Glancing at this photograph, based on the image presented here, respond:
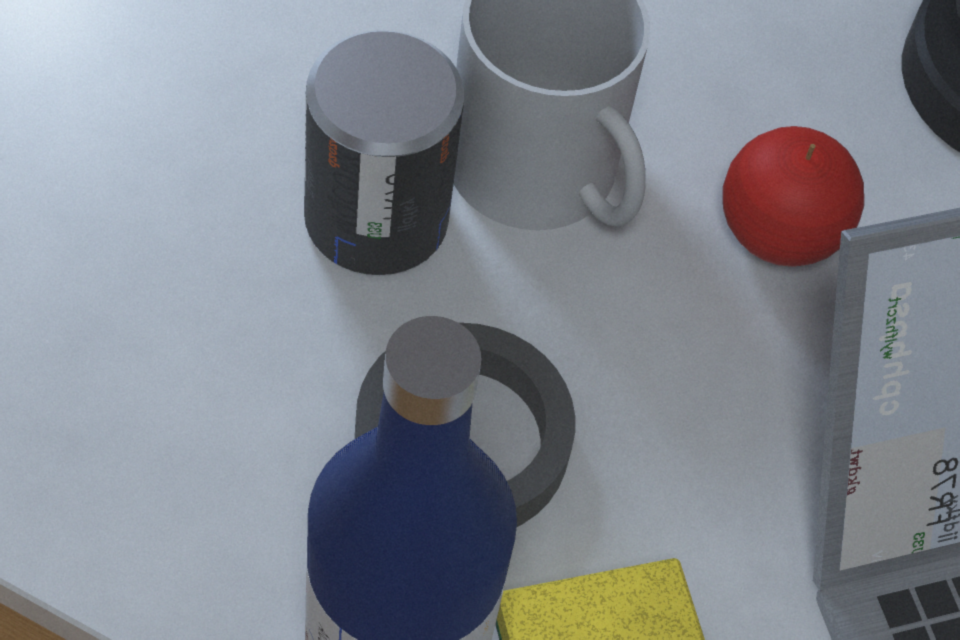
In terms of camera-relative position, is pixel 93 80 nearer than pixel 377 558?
No

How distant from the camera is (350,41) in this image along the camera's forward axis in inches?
35.60

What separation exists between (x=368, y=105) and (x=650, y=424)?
20.8 centimetres

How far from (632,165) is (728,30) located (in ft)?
0.643

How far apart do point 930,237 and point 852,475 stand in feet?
0.399

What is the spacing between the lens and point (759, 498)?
921 millimetres

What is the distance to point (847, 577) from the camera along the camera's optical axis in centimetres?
88.6

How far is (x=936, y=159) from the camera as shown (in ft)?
3.404

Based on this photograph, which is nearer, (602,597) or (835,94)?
(602,597)

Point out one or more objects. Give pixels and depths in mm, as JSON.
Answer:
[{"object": "can", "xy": [380, 151], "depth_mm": 876}, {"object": "bottle", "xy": [412, 506], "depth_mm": 646}]

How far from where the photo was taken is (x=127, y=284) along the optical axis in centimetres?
95.3

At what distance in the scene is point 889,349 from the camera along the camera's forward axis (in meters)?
0.815

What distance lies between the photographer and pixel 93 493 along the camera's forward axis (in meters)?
0.892

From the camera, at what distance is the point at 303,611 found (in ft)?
2.856

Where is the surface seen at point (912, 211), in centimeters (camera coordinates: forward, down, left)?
(101.8, -5.8, -23.0)

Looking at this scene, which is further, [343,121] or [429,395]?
[343,121]

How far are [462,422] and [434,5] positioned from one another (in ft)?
1.627

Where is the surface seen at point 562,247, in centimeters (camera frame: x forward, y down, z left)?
(98.7, -3.7, -4.2)
